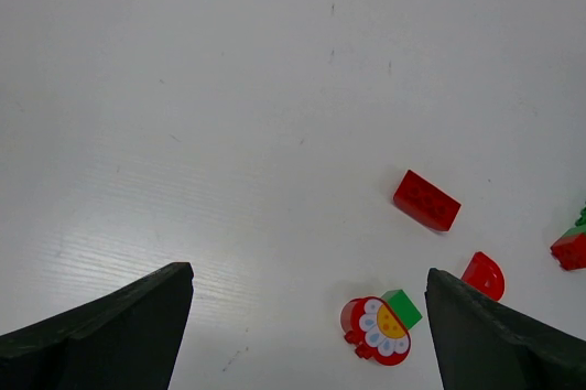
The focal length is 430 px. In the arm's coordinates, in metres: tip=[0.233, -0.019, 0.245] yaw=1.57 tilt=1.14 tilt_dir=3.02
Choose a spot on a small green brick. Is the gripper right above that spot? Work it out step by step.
Small green brick: pixel (403, 306)
Spot straight below the gripper: (246, 311)
Error right in the image ≈ 0.132 m
Error up in the image ≈ 0.005 m
Image right, in the arm's axes = (cos(yaw), sin(yaw)) = (cos(1.57), sin(1.57)) = (0.001, 1.000)
Image up, in the arm's axes = (-sin(yaw), cos(yaw)) = (-1.000, 0.001)
Move = error right × image right + error up × image up = 0.132 × (0.001, 1.000) + 0.005 × (-1.000, 0.001) = (-0.005, 0.132) m
New position = tip + move = (0.233, -0.019) + (-0.005, 0.132) = (0.228, 0.113) m
Length of the move = √((-0.005)² + 0.132²) = 0.132 m
Lined up (within 0.02 m)? 0.132 ≥ 0.02, so no
